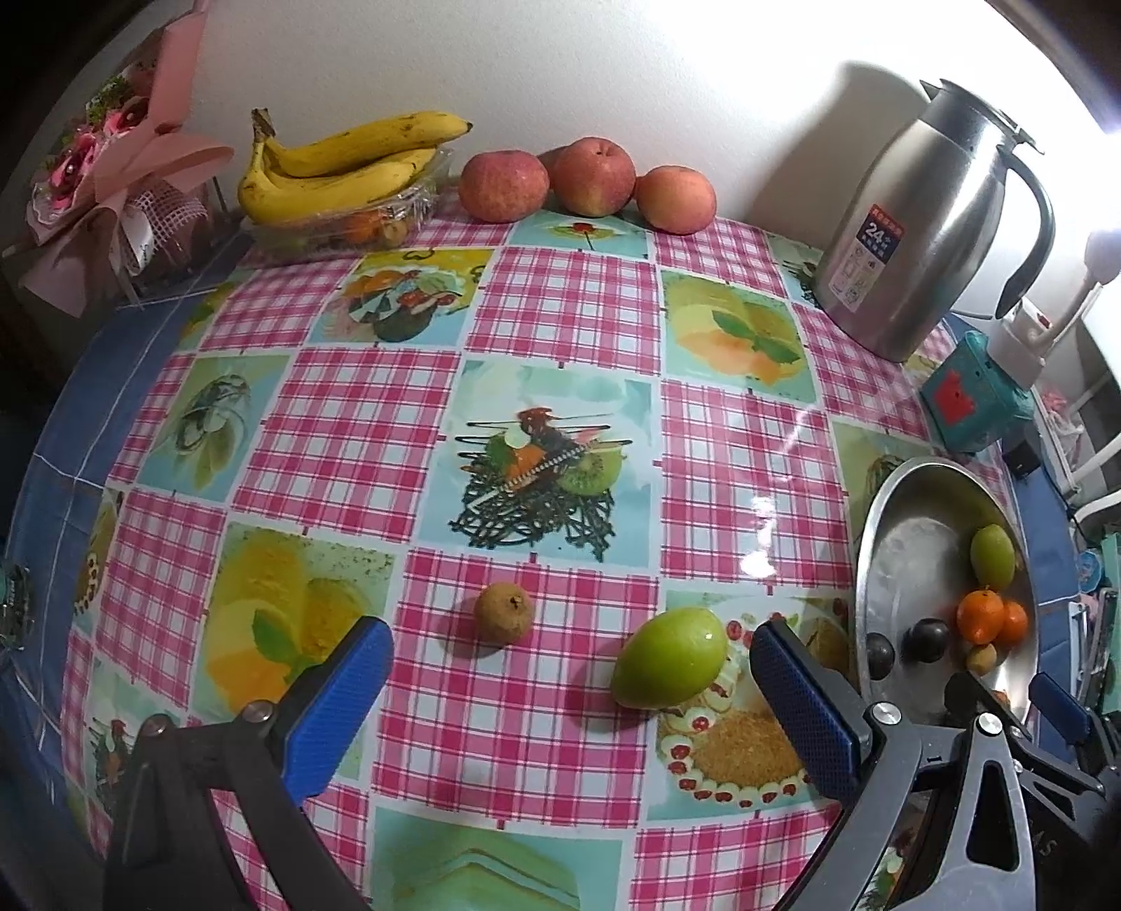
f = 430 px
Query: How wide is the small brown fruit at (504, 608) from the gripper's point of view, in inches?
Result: 1.0 inches
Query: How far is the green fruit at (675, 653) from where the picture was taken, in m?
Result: 0.155 metres
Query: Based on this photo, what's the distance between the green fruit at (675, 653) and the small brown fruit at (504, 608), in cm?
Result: 7.0 centimetres
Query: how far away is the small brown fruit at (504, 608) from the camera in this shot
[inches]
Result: 6.6 inches
